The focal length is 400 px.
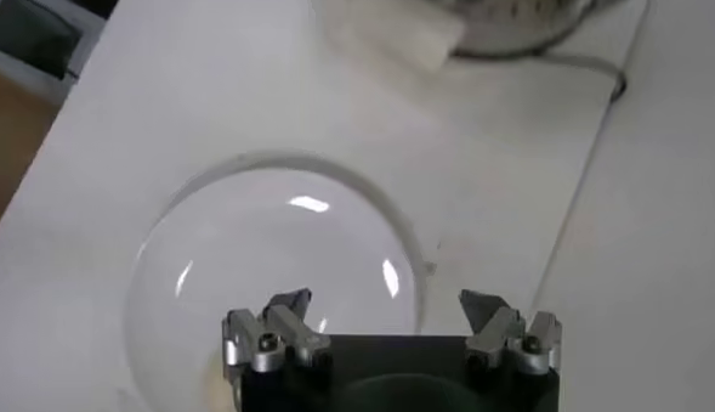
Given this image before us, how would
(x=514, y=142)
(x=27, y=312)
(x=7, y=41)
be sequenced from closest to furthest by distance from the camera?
(x=27, y=312) → (x=514, y=142) → (x=7, y=41)

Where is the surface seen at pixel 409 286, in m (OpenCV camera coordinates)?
(0.060, 0.091, 0.451)

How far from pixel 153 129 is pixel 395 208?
0.934ft

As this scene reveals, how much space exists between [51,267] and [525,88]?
0.586 m

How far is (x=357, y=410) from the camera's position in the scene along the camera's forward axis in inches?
4.93

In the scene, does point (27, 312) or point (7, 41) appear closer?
point (27, 312)

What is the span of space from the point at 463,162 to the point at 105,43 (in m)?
0.428

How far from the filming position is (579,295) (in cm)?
51.7

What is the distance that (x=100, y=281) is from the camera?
1.395 feet

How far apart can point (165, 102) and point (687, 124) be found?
2.269ft

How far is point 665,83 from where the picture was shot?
21.48 inches

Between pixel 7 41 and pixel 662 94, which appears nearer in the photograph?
pixel 662 94

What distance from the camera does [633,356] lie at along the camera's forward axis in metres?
0.529

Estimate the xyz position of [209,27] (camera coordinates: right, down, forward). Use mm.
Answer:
(-167, -201, 449)

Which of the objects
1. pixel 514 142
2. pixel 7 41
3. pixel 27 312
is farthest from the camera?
pixel 7 41

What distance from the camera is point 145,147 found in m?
0.435

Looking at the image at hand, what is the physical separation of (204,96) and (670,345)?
0.690 m

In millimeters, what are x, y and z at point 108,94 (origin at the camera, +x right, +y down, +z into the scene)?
(-268, -120, 430)

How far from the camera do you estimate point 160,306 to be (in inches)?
16.83

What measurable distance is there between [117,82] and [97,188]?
117mm

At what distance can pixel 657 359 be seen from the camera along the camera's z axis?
53.4 cm

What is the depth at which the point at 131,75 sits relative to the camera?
435 millimetres

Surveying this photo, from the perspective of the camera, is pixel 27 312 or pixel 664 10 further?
pixel 664 10
